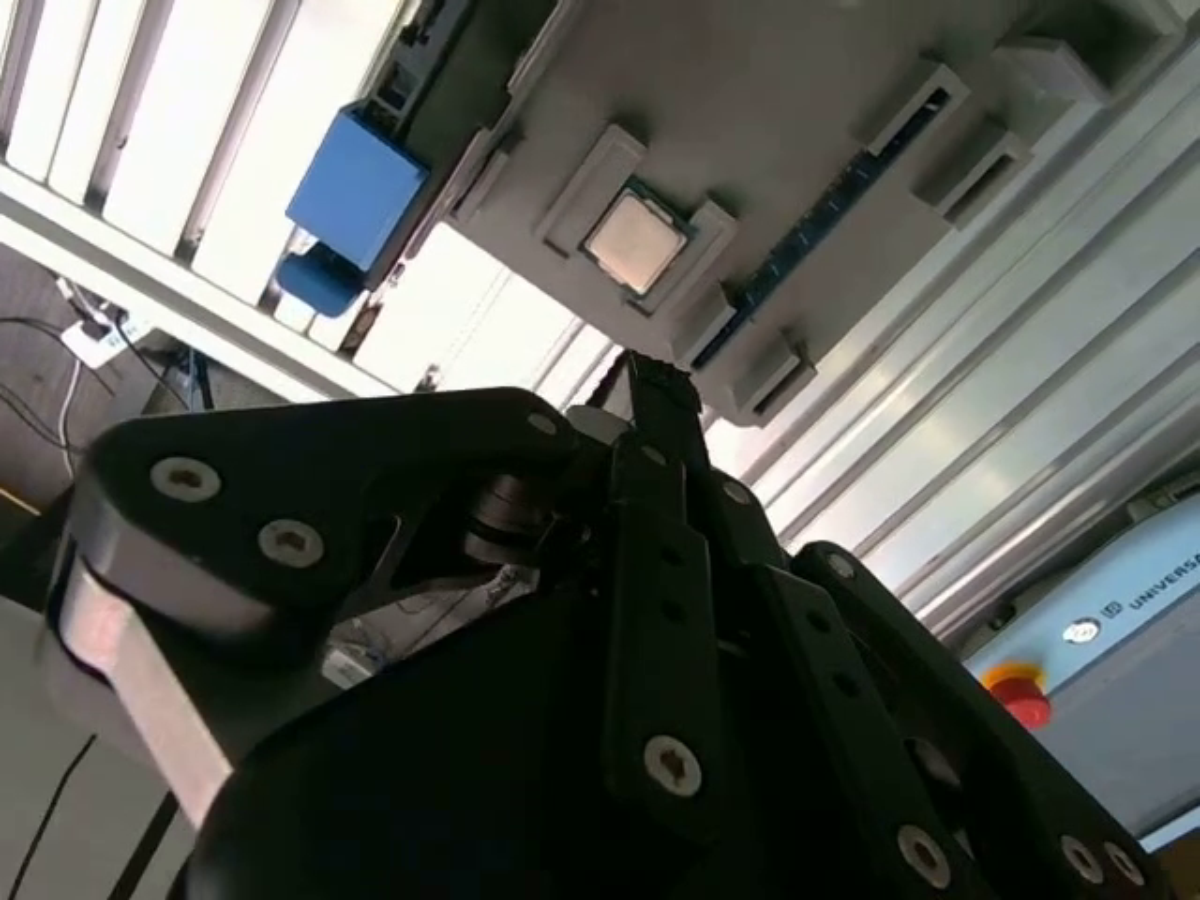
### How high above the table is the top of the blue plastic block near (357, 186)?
Approximately 16 cm.

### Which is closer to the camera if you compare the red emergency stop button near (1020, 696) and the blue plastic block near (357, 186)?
The blue plastic block.

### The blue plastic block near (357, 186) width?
Approximately 2 cm.

